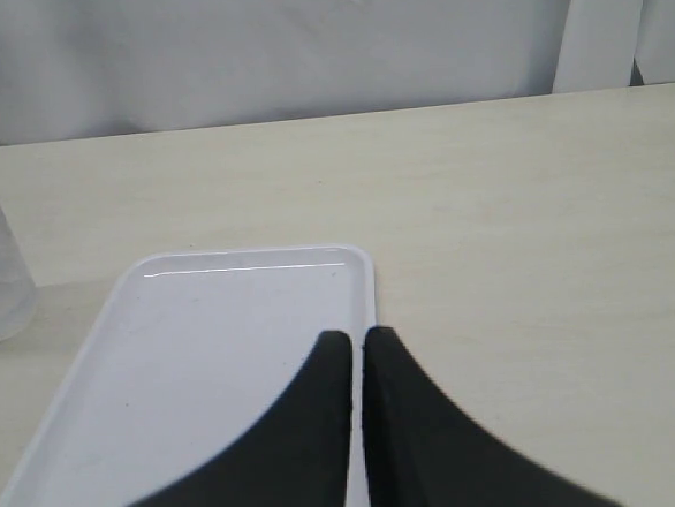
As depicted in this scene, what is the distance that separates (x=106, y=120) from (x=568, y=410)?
0.62 metres

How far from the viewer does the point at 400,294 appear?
417 mm

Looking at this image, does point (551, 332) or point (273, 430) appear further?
point (551, 332)

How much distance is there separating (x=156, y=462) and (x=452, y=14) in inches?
21.90

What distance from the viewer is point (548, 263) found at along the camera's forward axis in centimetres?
43.3

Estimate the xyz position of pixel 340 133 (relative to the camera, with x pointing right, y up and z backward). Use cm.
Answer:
(0.3, 14.2, -66.5)

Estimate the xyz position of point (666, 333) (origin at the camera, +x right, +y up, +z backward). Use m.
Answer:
(0.209, -0.051, -0.366)

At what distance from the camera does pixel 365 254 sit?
44.4cm

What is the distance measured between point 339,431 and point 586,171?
532 millimetres

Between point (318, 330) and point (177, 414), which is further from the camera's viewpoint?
point (318, 330)

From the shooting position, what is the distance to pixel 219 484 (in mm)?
62

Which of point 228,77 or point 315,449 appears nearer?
point 315,449

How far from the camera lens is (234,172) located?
0.60m

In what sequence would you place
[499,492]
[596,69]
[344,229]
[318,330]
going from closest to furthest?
[499,492] → [318,330] → [344,229] → [596,69]

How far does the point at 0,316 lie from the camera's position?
40.8 cm

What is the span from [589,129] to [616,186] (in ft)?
0.41

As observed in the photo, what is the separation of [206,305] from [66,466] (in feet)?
0.46

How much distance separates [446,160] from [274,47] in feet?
0.82

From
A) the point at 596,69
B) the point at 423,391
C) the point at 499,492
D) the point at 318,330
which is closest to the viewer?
the point at 499,492

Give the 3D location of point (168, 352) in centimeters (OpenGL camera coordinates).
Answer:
(-11.4, -6.7, -38.7)

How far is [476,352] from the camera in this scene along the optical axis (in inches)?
14.38

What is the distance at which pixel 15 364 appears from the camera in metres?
0.39

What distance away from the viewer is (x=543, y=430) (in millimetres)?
315
